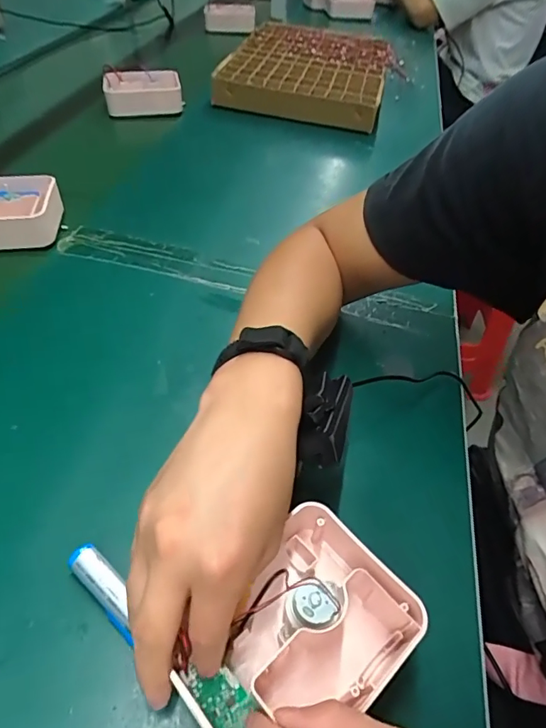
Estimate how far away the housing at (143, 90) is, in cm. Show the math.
Opposite edges: (104, 94), (182, 92)
Real size ≈ 14.1 cm
Apparent size = √((182 − 104)² + (94 − 92)²) = 78 px
Focal length ≈ 480 px
Depth = focal length × real size ÷ apparent size = 480 × 14.1 ÷ 78 = 86.8 cm
